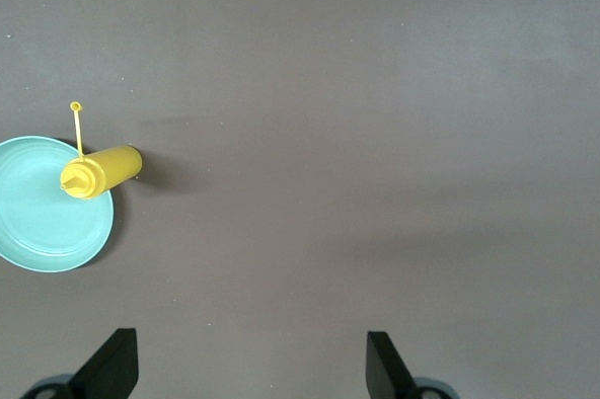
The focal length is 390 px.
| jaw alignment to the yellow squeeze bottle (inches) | 7.5 to the left, 2.1 up |
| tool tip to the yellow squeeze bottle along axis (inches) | 10.5 |
